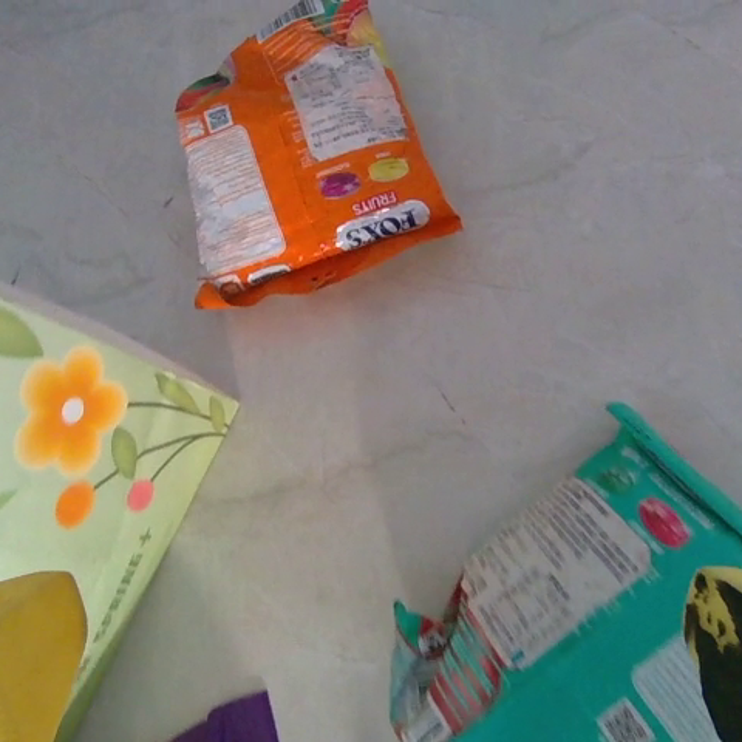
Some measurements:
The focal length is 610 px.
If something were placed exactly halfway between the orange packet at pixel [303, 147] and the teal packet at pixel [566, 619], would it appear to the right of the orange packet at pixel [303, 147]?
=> Yes
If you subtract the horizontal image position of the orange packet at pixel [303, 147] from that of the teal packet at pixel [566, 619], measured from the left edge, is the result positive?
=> Yes
